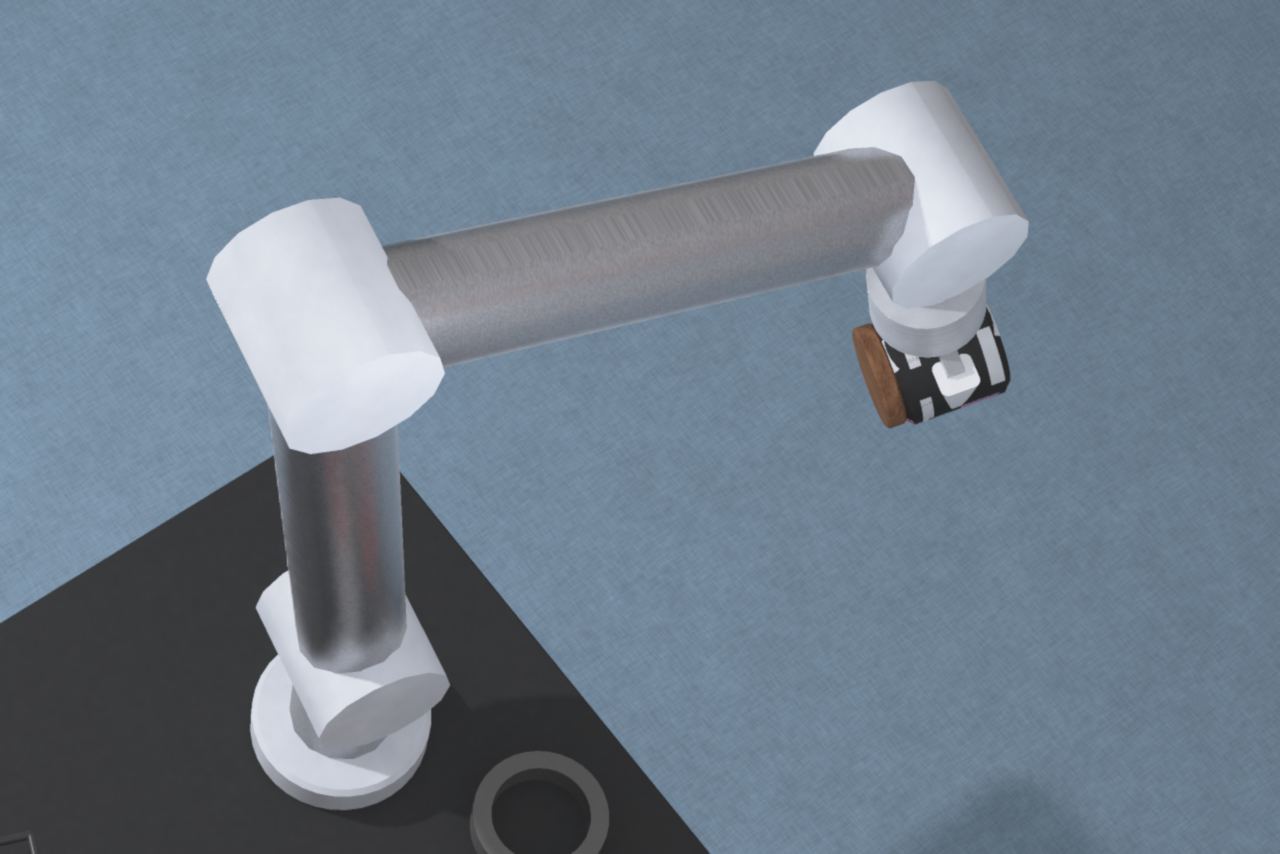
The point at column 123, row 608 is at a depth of 2.65 m.
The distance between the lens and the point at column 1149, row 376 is 3.62 m.
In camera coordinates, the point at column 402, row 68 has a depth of 3.67 m.
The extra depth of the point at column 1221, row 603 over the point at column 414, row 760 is 0.92 m.
